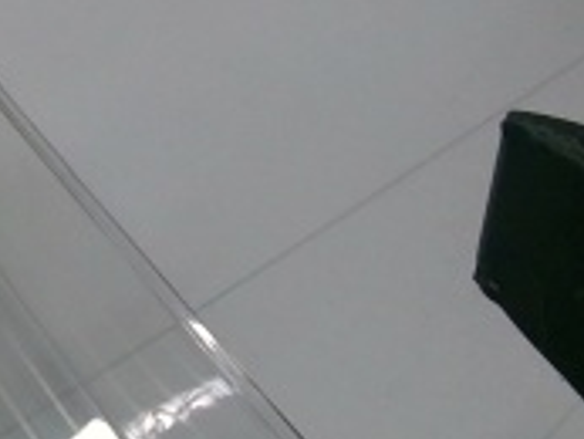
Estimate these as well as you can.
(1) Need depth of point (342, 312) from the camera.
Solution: Around 23.7 centimetres.
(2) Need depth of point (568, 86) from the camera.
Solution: Around 35.1 centimetres.
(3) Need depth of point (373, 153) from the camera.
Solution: Around 28.7 centimetres.
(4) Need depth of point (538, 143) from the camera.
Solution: Around 9.8 centimetres.
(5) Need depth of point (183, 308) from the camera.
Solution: Around 21.6 centimetres.
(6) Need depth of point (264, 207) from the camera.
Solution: Around 25.5 centimetres.
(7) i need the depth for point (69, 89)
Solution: Around 26.4 centimetres.
